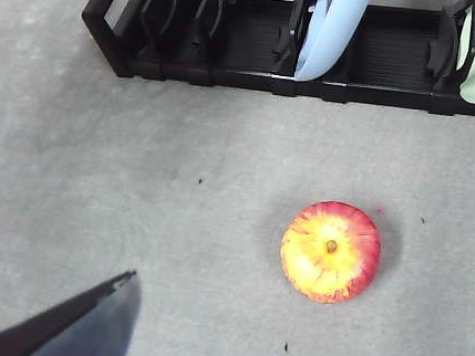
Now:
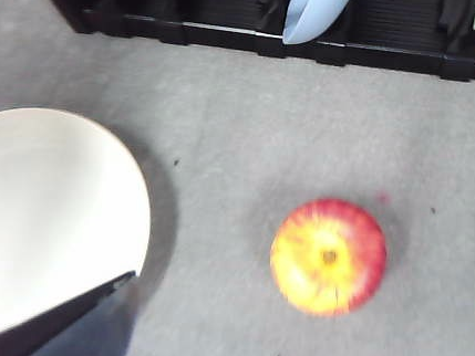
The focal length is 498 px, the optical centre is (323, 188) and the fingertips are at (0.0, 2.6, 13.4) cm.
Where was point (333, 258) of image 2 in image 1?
[334, 246]
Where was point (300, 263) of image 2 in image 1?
[306, 251]
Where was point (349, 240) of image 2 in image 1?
[348, 231]
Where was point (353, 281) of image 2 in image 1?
[352, 265]
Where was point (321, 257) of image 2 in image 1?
[324, 245]
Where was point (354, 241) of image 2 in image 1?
[353, 232]
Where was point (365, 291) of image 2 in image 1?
[362, 274]
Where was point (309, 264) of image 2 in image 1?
[314, 252]
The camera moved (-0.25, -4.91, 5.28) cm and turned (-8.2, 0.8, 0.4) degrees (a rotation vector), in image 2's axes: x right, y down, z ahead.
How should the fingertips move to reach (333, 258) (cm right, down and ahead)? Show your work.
Same point in image 1: (334, 246)
Lens distortion: small
Corrected for the turn = (334, 246) rotated by (8.2, -0.8, -0.4) degrees = (327, 174)
Shift in y = 174 − 258 = -84 px
Pixels from centre = 174 − 188 = -14 px
Depth = (focal length × move down − pixels from centre × move ahead) ÷ shift = (498 × (-4.91) − (-14) × 5.28) ÷ (-84) = (-2445.18 − (-73.92)) ÷ (-84) = -2371.26 ÷ (-84) = 28.2 cm
Right of the camera = (x − centre x) × depth ÷ focal length = (333 − 323) × 28.2 ÷ 498 = 0.6 cm
Down from the camera = (y − centre y) × depth ÷ focal length = (258 − 188) × 28.2 ÷ 498 = 4.0 cm
Offset = (right, down, depth) − fingertips = (0.6, 4.0, 28.2) − (0.0, 2.6, 13.4) = (0.6, 1.4, 14.8) cm
Between the fingers? no
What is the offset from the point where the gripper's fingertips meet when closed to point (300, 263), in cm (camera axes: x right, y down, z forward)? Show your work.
Same point in image 1: (306, 251)
Lens distortion: small
Corrected for the turn = (306, 251) rotated by (8.2, -0.8, -0.4) degrees = (299, 180)
Shift in y = 180 − 263 = -83 px
Pixels from centre = 180 − 188 = -8 px
Depth = (focal length × move down − pixels from centre × move ahead) ÷ shift = (498 × (-4.91) − (-8) × 5.28) ÷ (-83) = (-2445.18 − (-42.24)) ÷ (-83) = -2402.94 ÷ (-83) = 29.0 cm
Right of the camera = (x − centre x) × depth ÷ focal length = (300 − 323) × 29.0 ÷ 498 = -1.3 cm
Down from the camera = (y − centre y) × depth ÷ focal length = (263 − 188) × 29.0 ÷ 498 = 4.4 cm
Offset = (right, down, depth) − fingertips = (-1.3, 4.4, 29.0) − (0.0, 2.6, 13.4) = (-1.3, 1.8, 15.6) cm
Between the fingers? no
